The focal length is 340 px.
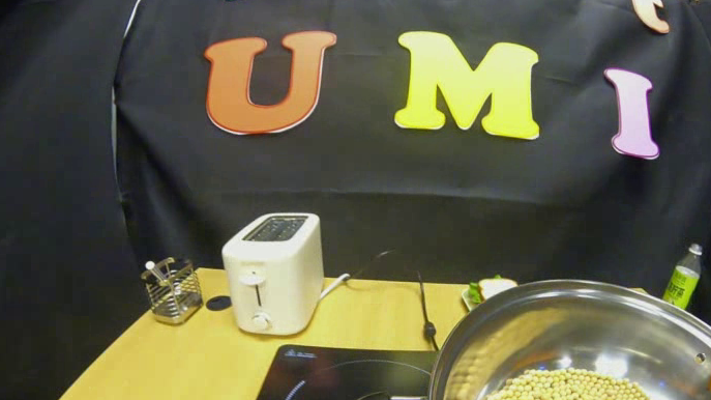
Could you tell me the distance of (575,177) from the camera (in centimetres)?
67.7

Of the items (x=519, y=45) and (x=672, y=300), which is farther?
(x=519, y=45)

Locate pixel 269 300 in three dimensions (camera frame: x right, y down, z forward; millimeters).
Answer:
(-126, 156, 442)

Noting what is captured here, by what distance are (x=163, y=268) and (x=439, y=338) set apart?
1.583ft

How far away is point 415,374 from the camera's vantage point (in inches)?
12.63

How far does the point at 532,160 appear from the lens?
2.288 ft

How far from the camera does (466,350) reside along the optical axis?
7.06 inches

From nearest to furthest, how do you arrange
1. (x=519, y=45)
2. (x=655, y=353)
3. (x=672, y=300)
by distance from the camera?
(x=655, y=353), (x=672, y=300), (x=519, y=45)

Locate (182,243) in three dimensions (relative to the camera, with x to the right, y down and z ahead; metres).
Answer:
(-0.448, 0.101, 0.766)

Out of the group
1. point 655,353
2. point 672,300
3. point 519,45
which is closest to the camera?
point 655,353

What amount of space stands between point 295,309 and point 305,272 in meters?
0.070

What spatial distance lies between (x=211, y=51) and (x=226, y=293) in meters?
0.636

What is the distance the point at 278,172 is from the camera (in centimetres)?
74.7

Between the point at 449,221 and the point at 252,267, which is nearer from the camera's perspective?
the point at 252,267

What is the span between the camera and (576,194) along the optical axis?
0.679m

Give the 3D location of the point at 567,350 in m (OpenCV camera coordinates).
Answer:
(0.182, 0.140, 0.212)

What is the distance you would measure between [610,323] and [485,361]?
139mm

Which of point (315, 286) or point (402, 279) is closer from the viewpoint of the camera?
point (315, 286)

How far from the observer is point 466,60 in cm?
69.5

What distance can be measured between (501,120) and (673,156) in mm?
534

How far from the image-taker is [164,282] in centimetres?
43.5

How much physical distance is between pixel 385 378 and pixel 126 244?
0.731 m

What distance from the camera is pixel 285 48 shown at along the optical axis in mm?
694
